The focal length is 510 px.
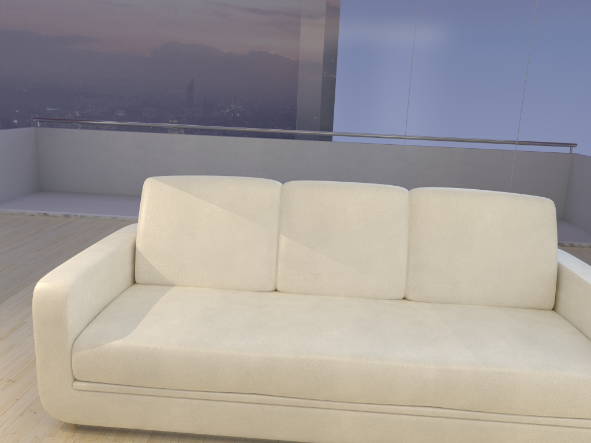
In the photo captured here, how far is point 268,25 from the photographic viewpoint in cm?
1033

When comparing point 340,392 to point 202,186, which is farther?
point 202,186

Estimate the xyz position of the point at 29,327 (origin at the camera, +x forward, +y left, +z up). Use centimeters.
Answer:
(266, 138, -55)

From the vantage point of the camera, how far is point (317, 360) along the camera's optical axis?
1736 millimetres

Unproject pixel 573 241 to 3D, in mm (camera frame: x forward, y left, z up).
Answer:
(4773, -2591, -191)

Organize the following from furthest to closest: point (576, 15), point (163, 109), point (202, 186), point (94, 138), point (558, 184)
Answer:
point (163, 109) > point (94, 138) > point (558, 184) > point (576, 15) > point (202, 186)

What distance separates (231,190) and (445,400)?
1.23 metres

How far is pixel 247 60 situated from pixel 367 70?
20.3 feet

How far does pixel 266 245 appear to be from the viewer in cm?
226

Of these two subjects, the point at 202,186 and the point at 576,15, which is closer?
the point at 202,186

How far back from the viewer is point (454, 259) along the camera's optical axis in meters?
2.21

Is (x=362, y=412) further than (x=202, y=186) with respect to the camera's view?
No

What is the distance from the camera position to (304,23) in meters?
4.48

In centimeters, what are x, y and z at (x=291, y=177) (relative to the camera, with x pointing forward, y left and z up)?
(590, 5, 51)

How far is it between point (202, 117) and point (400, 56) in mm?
6066

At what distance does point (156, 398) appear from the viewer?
1806 mm

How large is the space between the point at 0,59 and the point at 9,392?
7.26 meters

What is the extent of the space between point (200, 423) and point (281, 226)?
0.88 metres

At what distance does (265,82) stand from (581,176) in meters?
7.17

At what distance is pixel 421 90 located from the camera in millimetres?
4549

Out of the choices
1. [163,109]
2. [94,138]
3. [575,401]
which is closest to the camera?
[575,401]

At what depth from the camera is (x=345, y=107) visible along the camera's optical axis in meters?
4.62

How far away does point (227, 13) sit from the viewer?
9.74 meters
